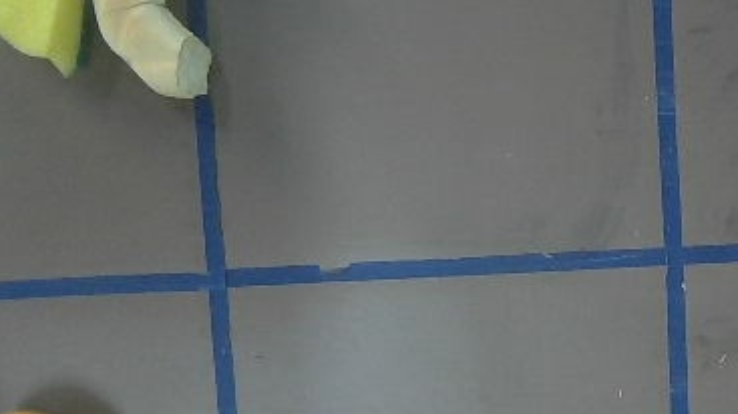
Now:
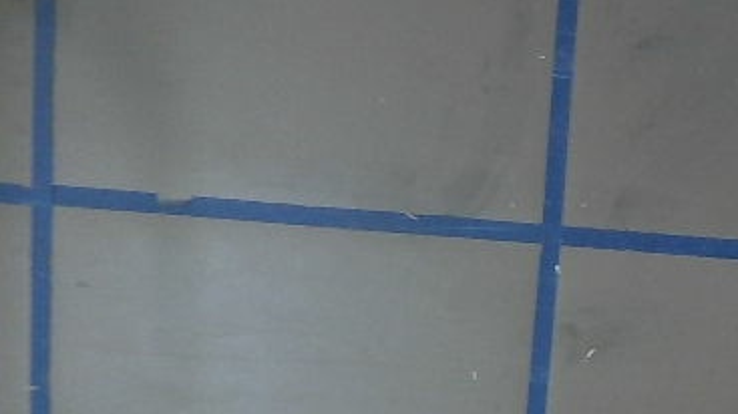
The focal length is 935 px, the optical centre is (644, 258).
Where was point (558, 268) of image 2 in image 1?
[683, 285]
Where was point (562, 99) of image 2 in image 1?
[669, 133]
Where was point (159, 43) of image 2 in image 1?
[309, 131]
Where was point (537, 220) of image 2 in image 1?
[660, 244]
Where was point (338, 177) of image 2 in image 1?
[479, 230]
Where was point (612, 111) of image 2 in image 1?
[715, 138]
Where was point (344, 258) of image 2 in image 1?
[492, 301]
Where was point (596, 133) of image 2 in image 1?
[703, 159]
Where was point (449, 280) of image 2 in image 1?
[587, 309]
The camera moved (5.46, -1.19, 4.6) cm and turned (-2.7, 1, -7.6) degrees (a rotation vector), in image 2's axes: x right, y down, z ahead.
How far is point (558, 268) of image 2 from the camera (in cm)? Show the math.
Match in image 1: (683, 285)
Lens distortion: small
Corrected for the turn = (683, 285) rotated by (2.7, -1, 7.6) degrees = (666, 245)
Parallax in x = 666 − 558 = 108 px
Pixels from centre = 666 − 644 = 22 px
Depth = (focal length × move right − pixels from centre × move ahead) ÷ parallax = (935 × 5.46 − 22 × 4.6) ÷ 108 = (5105.1 − 101.2) ÷ 108 = 5003.9 ÷ 108 = 46.3 cm
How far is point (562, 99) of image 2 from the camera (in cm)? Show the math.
Match in image 1: (669, 133)
Lens distortion: small
Corrected for the turn = (669, 133) rotated by (2.7, -1, 7.6) degrees = (672, 91)
Parallax in x = 672 − 562 = 110 px
Pixels from centre = 672 − 644 = 28 px
Depth = (focal length × move right − pixels from centre × move ahead) ÷ parallax = (935 × 5.46 − 28 × 4.6) ÷ 110 = (5105.1 − 128.8) ÷ 110 = 4976.3 ÷ 110 = 45.2 cm
